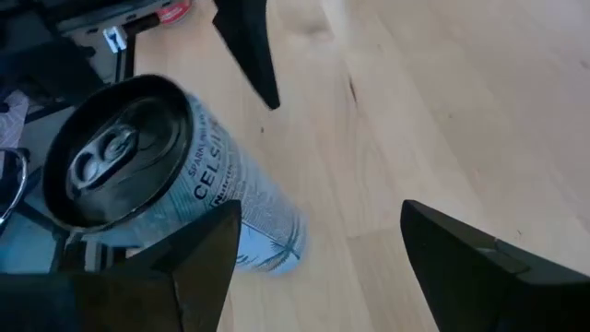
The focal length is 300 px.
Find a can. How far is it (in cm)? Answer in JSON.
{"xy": [148, 164], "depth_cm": 9.0}
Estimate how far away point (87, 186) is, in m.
0.092
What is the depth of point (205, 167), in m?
0.097
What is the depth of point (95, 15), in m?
0.139
